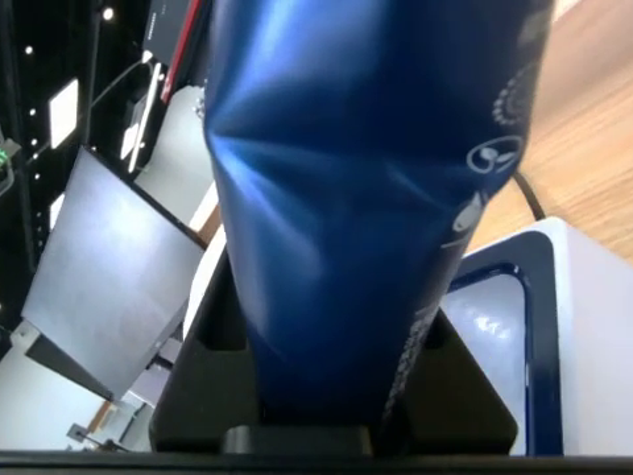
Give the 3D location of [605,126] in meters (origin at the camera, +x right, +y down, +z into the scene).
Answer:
(0.169, -0.066, 0.272)

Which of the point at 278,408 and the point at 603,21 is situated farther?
the point at 603,21

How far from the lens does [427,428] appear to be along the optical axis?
0.224ft

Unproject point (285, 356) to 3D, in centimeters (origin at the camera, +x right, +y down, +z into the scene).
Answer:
(-0.5, 1.7, 6.3)

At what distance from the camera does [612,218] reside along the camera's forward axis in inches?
9.12

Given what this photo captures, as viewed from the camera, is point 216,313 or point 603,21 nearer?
point 216,313

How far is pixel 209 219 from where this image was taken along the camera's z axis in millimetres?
639

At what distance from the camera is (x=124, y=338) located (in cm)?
78.8

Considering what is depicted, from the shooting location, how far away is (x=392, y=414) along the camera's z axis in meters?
0.07

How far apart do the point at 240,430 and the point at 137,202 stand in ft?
2.05

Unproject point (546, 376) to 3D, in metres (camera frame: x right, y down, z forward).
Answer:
(0.060, 0.036, 0.119)

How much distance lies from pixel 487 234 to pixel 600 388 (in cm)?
21.9

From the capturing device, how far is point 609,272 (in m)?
0.14

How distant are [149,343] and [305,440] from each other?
2.605 feet

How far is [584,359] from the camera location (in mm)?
116

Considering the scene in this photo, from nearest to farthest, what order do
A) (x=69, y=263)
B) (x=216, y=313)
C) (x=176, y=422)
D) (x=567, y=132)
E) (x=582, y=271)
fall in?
(x=176, y=422), (x=216, y=313), (x=582, y=271), (x=567, y=132), (x=69, y=263)

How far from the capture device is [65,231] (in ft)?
2.28

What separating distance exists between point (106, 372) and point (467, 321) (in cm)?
87.9

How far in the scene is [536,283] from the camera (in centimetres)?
13.9

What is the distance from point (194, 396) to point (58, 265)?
2.629ft

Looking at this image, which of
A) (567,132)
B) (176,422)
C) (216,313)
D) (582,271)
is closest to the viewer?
(176,422)

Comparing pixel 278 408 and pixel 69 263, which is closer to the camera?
pixel 278 408

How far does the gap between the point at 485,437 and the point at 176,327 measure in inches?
29.19
